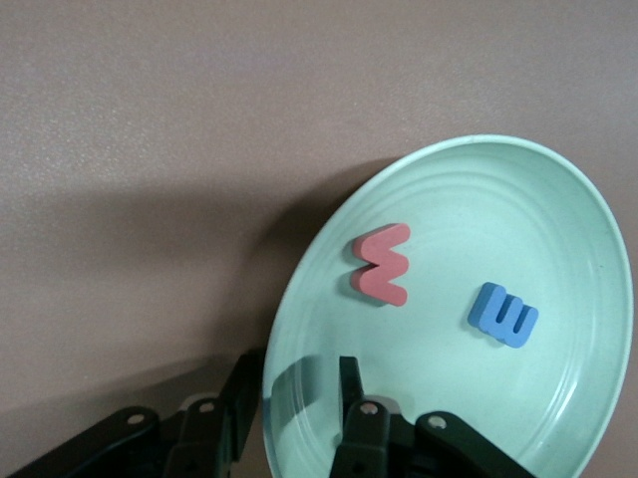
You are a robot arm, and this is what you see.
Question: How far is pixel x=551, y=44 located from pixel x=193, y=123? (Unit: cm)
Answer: 18.5 centimeters

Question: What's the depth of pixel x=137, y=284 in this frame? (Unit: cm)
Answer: 14.0 centimeters

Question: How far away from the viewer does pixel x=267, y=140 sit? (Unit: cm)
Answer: 15.1 centimeters

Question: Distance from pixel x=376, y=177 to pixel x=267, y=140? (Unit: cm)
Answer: 4.6 centimeters

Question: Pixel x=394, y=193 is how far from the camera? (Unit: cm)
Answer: 16.3 centimeters

